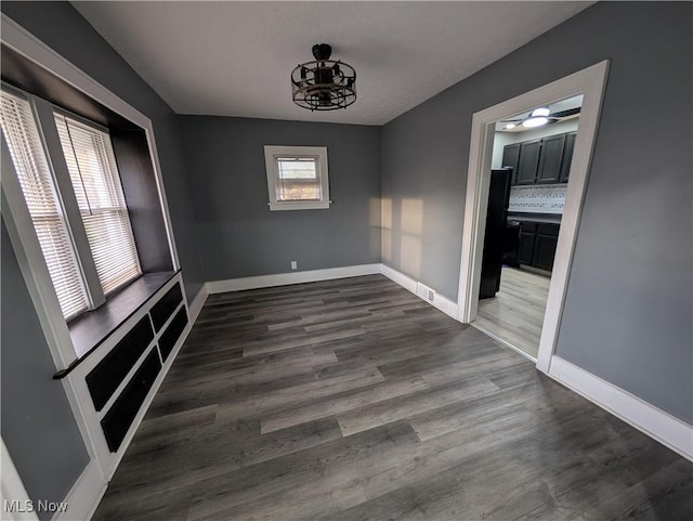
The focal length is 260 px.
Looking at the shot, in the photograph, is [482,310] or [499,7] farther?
[482,310]

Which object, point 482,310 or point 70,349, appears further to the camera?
point 482,310

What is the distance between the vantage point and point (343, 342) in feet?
8.39

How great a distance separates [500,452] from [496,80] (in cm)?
272

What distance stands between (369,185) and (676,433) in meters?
3.90

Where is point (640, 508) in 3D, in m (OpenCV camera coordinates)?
(1.33, 1.12, 1.17)

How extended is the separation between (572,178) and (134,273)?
3.62 metres

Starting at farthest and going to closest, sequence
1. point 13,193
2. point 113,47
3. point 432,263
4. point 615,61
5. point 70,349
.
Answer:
1. point 432,263
2. point 113,47
3. point 615,61
4. point 70,349
5. point 13,193

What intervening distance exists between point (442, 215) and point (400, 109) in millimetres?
1528

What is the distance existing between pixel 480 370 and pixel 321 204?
10.0 ft

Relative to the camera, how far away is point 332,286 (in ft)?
13.5

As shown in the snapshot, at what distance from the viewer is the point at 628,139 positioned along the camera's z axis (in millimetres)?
1450

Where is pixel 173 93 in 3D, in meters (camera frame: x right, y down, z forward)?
(-1.79, -1.72, 2.69)

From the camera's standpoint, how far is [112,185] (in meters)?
2.23

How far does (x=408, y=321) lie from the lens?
2955 millimetres

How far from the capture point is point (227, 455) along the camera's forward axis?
1467mm

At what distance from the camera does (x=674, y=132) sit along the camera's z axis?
1293mm

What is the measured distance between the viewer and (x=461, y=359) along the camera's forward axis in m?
2.27

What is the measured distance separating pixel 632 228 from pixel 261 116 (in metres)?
3.86

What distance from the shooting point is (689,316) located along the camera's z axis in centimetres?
132

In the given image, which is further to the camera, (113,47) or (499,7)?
(113,47)

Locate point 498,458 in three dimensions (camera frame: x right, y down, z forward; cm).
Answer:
(83, 108, 142)

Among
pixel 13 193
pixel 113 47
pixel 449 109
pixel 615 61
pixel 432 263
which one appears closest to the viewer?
pixel 13 193
